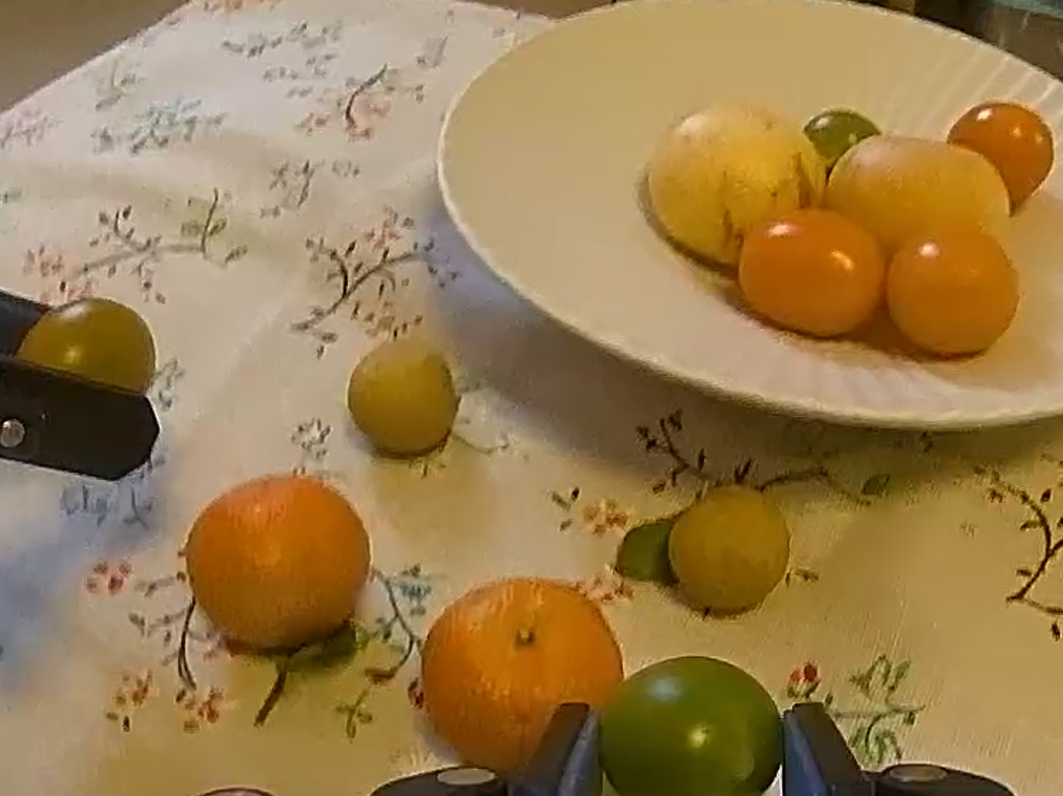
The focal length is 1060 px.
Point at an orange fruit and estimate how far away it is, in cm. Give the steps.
Pixel: (512, 651)
Opposite edges: (433, 725), (592, 602)
Size in pixels = √((592 − 433)² + (725 − 602)²) = 201 px
True size ≈ 3.8 cm
Distance = focal length × true size ÷ size in pixels = 1060 × 3.8 ÷ 201 = 20.0 cm
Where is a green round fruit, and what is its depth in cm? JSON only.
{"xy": [686, 728], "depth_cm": 14.5}
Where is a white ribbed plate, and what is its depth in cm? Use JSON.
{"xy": [552, 137], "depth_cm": 29.7}
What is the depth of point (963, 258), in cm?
24.3
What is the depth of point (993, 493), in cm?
24.5
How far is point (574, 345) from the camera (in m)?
0.274
